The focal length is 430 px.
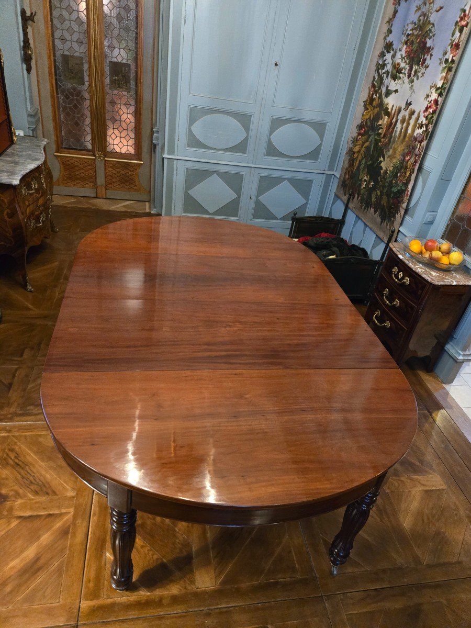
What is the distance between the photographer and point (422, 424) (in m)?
2.63

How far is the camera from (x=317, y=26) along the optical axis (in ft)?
12.8

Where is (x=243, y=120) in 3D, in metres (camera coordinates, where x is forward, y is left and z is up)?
(4.24, -0.07, 1.90)

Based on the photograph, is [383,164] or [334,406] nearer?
[334,406]

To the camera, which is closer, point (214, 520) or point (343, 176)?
point (214, 520)

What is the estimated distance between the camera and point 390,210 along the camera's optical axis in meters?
3.45

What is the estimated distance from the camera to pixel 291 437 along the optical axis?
1226 millimetres

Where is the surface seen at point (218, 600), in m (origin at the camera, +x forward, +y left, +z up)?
(1.64, 0.06, -1.09)

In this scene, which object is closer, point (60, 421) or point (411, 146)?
point (60, 421)

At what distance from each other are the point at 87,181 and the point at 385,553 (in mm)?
4812

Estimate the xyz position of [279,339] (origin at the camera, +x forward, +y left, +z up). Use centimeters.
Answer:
(164, -17, -10)

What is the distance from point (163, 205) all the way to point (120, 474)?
156 inches

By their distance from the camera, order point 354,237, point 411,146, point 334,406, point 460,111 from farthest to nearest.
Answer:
point 354,237, point 411,146, point 460,111, point 334,406

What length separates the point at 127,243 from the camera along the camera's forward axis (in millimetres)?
2191

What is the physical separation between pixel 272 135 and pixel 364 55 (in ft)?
3.53

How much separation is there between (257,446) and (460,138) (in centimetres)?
254

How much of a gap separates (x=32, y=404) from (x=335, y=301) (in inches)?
66.9

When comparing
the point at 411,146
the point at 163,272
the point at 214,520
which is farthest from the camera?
the point at 411,146

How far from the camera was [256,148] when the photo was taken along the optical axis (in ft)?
14.4

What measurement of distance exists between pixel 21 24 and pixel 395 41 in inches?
125

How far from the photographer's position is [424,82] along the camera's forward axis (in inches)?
119

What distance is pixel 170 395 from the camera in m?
1.31

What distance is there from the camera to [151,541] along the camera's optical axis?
180 centimetres
